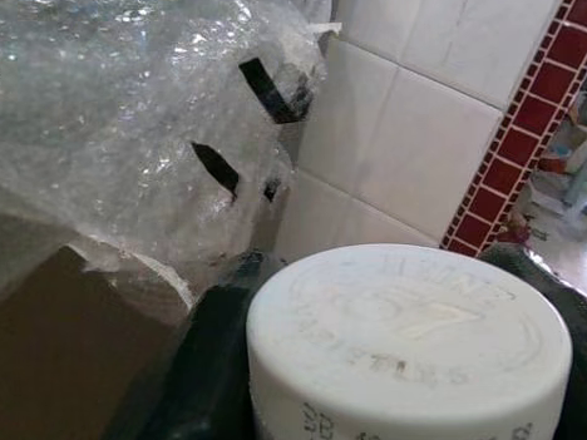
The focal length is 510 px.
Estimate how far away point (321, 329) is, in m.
0.061
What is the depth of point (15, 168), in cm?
28.2
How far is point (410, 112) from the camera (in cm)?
79.4
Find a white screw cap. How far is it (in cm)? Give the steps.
Pixel: (408, 369)
Endpoints: (250, 393), (565, 393)
Span in the image = 565 - 250 = 315 px
Physical span ≈ 3.6 cm
Distance = focal length × physical span / span in the image = 510 × 3.6 / 315 = 5.8 cm
